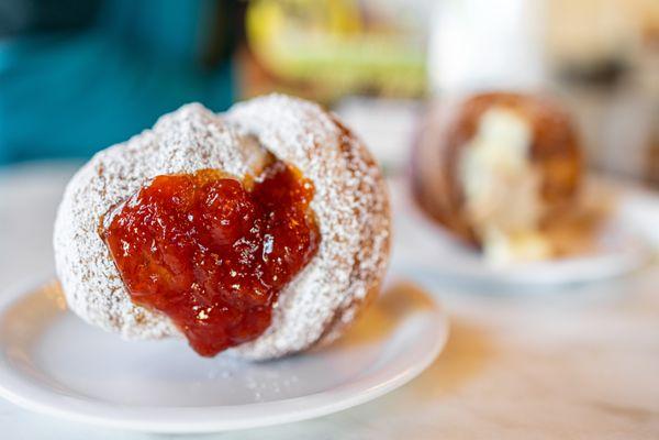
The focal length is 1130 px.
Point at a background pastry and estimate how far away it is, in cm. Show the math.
Position in the image: (498, 172)
Opposite edges: (434, 108), (557, 249)
Size in pixels = √((557 − 434)² + (249 − 108)²) = 187 px
Real size ≈ 9.4 cm
Distance from the camera = focal length × real size ÷ size in pixels = 1130 × 9.4 ÷ 187 = 56.8 cm
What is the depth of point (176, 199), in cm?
37.2
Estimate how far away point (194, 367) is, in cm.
39.6
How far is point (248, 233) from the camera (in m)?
0.377
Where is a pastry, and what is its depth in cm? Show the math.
Position in the image: (229, 230)
Opposite edges: (57, 250), (387, 213)
Size in pixels = √((387 − 57)² + (250 − 213)²) = 332 px
Real size ≈ 11.1 cm
Distance from the camera = focal length × real size ÷ size in pixels = 1130 × 11.1 ÷ 332 = 37.8 cm
